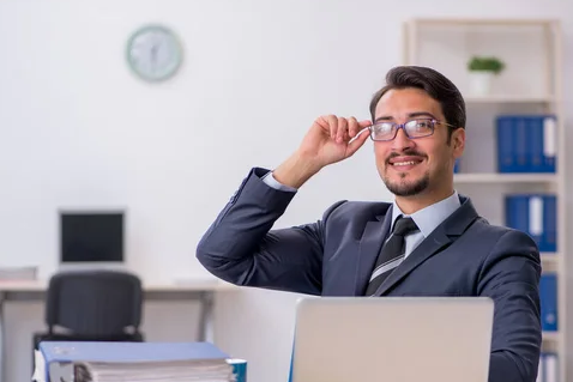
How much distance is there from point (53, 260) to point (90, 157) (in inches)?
23.8

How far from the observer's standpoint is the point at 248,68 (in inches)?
220

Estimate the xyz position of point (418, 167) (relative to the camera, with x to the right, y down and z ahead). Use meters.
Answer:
(0.31, -0.06, 2.36)

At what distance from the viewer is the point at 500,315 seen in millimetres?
2106

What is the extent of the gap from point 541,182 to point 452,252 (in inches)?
136

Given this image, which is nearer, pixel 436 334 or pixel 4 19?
pixel 436 334

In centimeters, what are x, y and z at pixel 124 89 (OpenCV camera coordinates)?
(-90, -57, 553)

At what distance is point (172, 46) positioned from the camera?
5536 mm

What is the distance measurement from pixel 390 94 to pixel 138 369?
1.15 metres

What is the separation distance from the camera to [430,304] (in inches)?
63.0

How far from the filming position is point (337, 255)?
247 cm

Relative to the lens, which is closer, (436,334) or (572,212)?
(436,334)

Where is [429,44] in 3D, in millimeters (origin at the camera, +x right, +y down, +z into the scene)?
(807, -824, 5606)

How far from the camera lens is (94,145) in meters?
5.52

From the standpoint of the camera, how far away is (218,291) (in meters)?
5.55

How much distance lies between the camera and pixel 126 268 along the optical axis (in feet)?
18.0

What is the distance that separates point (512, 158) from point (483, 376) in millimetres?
3783

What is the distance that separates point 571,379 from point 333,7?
8.18ft

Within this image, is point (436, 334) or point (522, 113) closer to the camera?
point (436, 334)

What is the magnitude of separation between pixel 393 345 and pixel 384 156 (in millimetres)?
827

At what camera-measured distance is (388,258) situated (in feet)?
7.72
